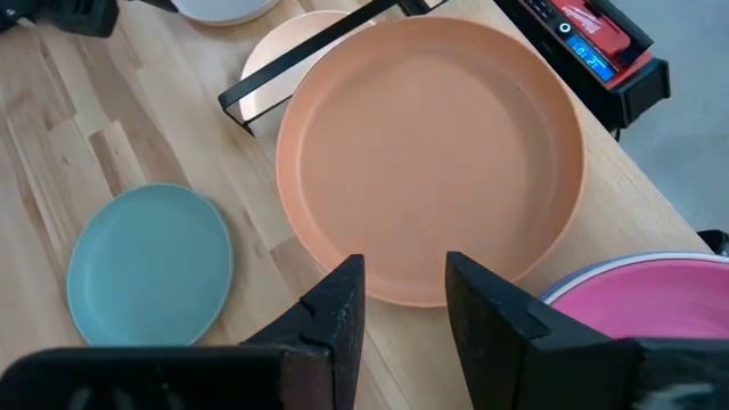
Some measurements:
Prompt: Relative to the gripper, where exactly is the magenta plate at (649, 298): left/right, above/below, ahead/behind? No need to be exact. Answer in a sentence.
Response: Getting the fingertips onto the magenta plate at (649, 298) requires moving 14 cm right, 6 cm down and 7 cm forward.

